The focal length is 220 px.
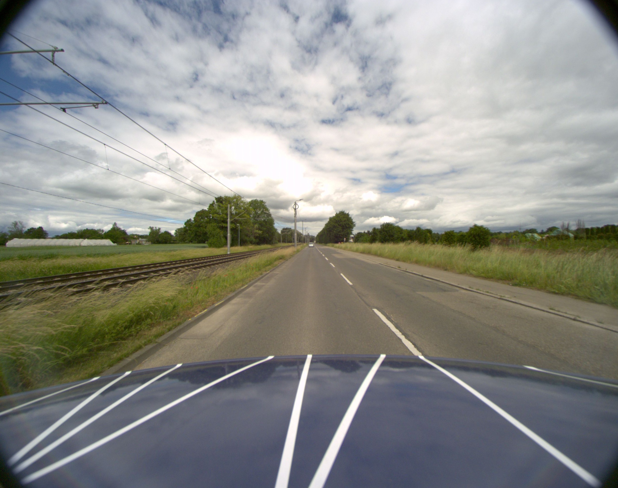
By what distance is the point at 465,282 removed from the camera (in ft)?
29.3

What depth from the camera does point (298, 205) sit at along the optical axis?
123 ft

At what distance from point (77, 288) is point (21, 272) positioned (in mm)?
6553

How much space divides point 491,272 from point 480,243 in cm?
1052

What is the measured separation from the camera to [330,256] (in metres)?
26.8

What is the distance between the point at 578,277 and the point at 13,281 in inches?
894

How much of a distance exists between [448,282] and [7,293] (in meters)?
16.3

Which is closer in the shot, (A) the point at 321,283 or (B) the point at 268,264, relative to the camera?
(A) the point at 321,283

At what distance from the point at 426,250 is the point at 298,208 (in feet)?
76.9

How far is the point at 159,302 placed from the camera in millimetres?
3749

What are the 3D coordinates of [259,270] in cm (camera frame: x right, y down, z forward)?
(-280, 134, 1198)

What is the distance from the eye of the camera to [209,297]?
21.5 ft

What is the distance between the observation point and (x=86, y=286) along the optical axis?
27.8 ft

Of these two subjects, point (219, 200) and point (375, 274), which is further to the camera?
point (219, 200)

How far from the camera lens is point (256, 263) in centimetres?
1236

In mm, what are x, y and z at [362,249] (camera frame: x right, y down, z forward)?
(7575, 511, 31661)

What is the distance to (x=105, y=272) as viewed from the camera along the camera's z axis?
12.7 meters

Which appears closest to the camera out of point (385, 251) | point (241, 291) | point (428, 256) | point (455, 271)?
point (241, 291)

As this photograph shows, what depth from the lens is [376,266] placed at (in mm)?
15488

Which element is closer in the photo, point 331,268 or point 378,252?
point 331,268

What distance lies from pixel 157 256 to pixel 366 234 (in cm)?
6366

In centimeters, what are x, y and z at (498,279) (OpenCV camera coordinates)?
(726, 129, 837)

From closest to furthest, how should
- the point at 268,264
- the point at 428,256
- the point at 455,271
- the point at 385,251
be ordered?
the point at 455,271 → the point at 268,264 → the point at 428,256 → the point at 385,251
